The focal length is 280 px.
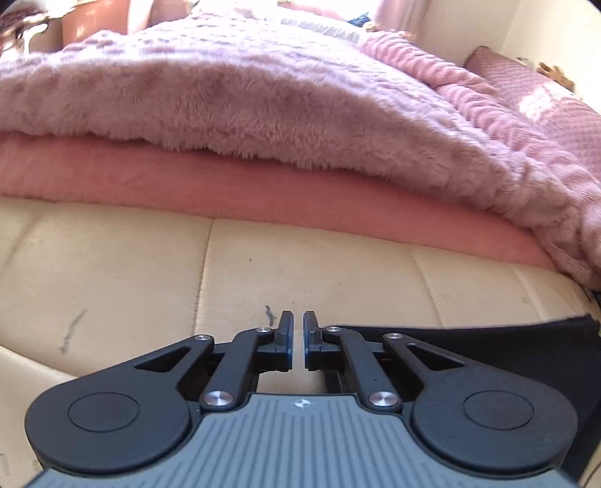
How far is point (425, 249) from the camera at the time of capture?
0.898ft

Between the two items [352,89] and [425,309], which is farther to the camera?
[352,89]

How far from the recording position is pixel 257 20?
1.26 meters

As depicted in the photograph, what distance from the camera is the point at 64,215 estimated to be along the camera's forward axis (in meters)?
0.19

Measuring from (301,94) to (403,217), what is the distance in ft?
0.57

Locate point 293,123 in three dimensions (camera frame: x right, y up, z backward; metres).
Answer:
(-0.008, 0.132, -0.268)

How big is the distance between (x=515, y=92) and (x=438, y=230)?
1.77 metres

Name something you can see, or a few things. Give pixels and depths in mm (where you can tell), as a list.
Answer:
- pants [500, 338]
- salmon sheet [187, 187]: 249 mm
- fluffy pink blanket [262, 98]: 253 mm

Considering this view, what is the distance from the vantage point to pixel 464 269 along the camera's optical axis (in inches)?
10.59

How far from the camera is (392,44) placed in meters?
1.14

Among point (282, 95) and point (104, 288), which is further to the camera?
point (282, 95)

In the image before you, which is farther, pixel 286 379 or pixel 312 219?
pixel 312 219

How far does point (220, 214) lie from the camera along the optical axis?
0.799ft

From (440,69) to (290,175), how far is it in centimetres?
117.5

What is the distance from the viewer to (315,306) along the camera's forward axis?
0.20 m

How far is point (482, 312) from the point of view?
0.23m

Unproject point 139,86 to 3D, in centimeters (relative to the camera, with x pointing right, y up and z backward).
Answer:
(-16.9, 17.2, -21.8)

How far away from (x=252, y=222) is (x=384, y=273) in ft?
0.40
